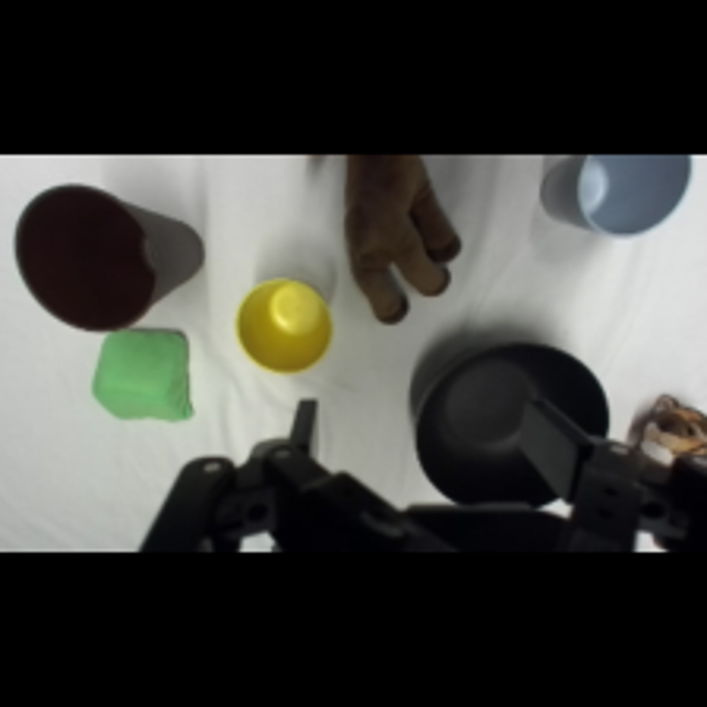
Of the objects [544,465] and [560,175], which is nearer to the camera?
[544,465]

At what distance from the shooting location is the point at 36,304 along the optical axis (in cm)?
38.4

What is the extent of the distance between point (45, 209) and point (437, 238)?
0.927ft

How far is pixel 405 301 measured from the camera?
14.49 inches

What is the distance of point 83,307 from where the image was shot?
26.6 cm

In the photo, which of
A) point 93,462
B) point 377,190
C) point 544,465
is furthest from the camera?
point 93,462

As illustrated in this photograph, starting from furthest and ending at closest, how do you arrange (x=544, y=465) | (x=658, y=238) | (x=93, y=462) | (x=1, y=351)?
(x=93, y=462), (x=1, y=351), (x=658, y=238), (x=544, y=465)

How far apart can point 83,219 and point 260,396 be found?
21.9 cm

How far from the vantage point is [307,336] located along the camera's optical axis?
0.382 metres

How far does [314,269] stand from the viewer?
373 mm

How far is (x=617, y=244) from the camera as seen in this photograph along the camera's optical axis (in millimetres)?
363

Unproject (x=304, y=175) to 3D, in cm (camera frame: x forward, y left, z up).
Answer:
(34.8, 4.6, 16.8)

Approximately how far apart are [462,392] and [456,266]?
0.431ft

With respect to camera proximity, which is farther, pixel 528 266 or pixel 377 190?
pixel 528 266

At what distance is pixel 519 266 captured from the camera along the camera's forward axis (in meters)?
0.371

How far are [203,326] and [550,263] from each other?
35.0cm

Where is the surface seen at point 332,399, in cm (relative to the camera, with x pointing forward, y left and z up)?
(41.3, 2.4, -4.4)

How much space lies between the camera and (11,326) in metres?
0.390

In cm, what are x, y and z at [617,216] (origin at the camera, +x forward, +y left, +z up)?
(31.6, -21.7, 11.8)

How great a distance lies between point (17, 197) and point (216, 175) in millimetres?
188

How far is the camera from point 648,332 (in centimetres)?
38.8

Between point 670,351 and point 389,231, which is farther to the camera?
point 670,351

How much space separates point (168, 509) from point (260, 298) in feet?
0.921
